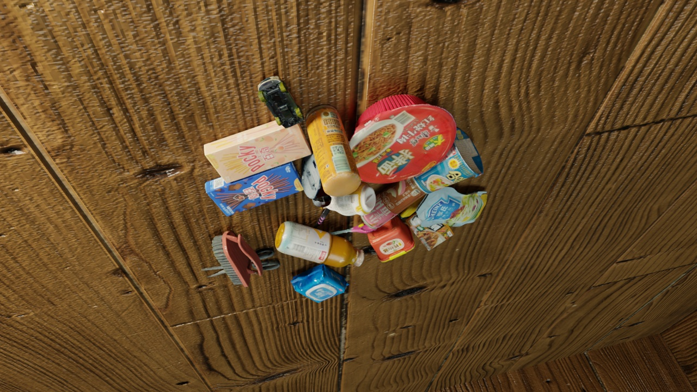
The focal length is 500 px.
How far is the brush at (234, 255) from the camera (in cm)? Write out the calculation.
Edges: (214, 237), (248, 285)
Real span across the line of sight: about 12.3 cm
Span in pixels = sqrt((248 - 214)^2 + (285 - 237)^2) = 59 px
Depth = focal length * real span / span in pixels = 500 * 12.3 / 59 = 104.2 cm
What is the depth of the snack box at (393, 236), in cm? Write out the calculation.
Edges: (374, 250), (410, 229)
Real span across the line of sight: about 9.2 cm
Span in pixels = sqrt((410 - 374)^2 + (250 - 229)^2) = 42 px
Depth = focal length * real span / span in pixels = 500 * 9.2 / 42 = 109.5 cm
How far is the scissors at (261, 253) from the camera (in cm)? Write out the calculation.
Edges: (201, 270), (279, 260)
Real span across the line of sight: about 17.7 cm
Span in pixels = sqrt((279 - 201)^2 + (270 - 260)^2) = 79 px
Depth = focal length * real span / span in pixels = 500 * 17.7 / 79 = 112.0 cm
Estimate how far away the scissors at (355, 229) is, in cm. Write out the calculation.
Edges: (331, 231), (375, 229)
Real span across the line of sight: about 9.6 cm
Span in pixels = sqrt((375 - 331)^2 + (231 - 229)^2) = 44 px
Depth = focal length * real span / span in pixels = 500 * 9.6 / 44 = 109.1 cm
